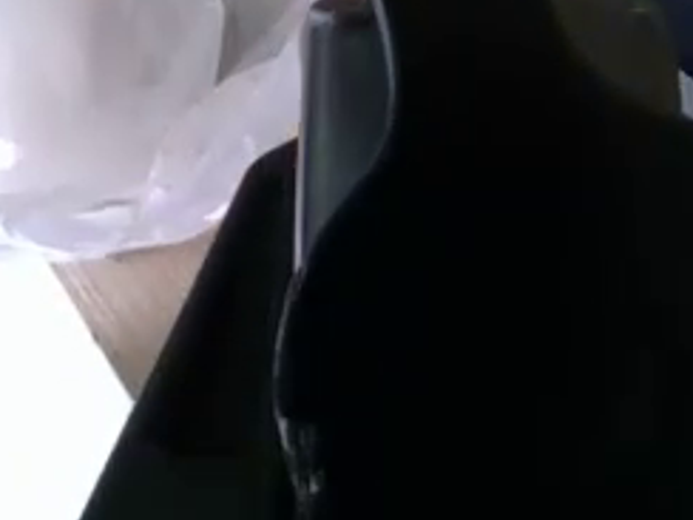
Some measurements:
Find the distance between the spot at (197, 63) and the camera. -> 316 mm.
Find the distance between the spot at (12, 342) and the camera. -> 1873 mm.
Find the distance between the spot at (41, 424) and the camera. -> 1794 mm.
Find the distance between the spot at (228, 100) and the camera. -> 233 mm.
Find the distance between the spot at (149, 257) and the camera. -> 336 mm.
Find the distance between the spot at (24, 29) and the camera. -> 349 mm.
